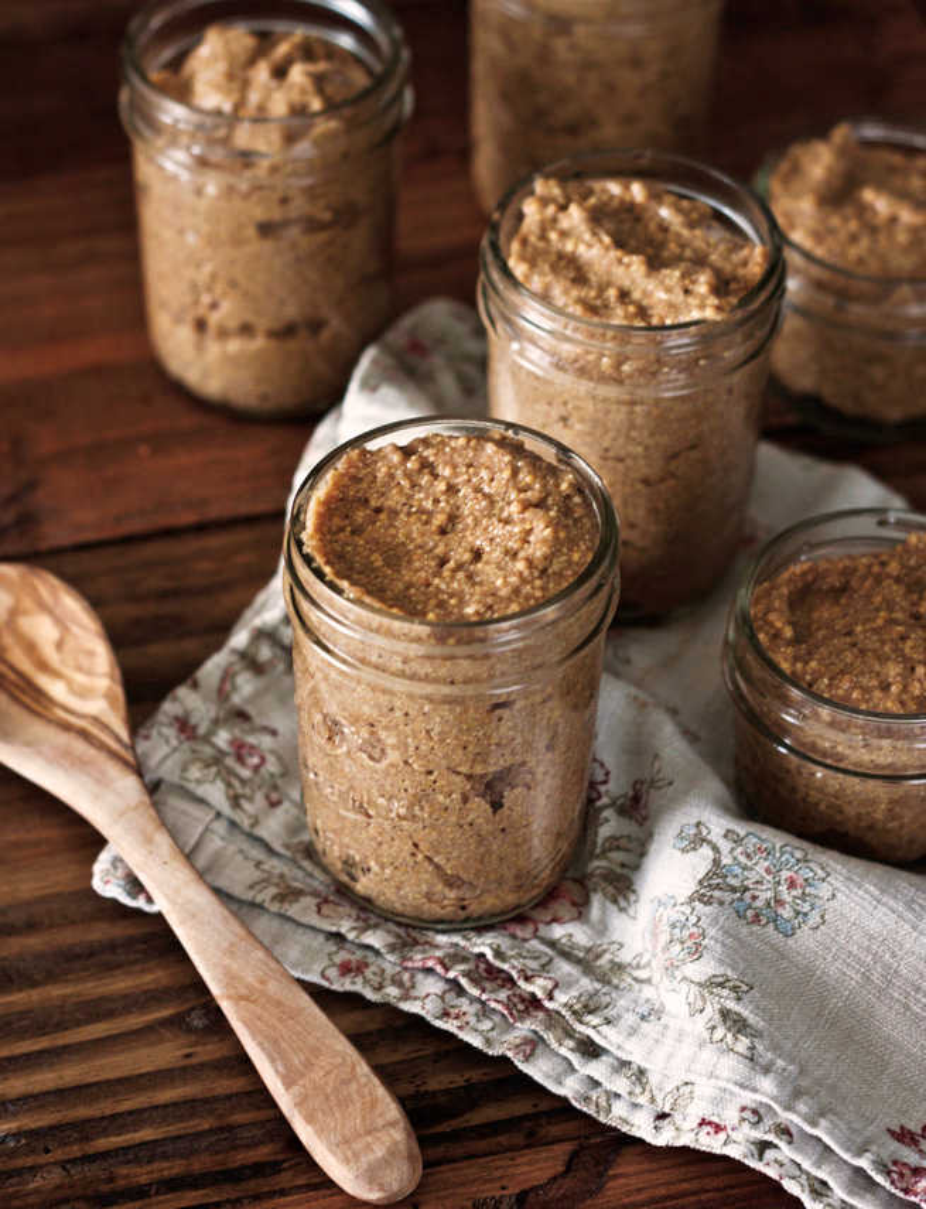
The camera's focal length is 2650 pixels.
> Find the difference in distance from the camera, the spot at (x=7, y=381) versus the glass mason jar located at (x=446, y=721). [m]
Depth difference is 0.20 meters.
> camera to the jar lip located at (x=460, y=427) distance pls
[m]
Looks like 0.60 meters.
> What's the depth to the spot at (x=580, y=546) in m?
About 0.57 meters.
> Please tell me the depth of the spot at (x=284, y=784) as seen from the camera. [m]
It's 0.64 meters away.
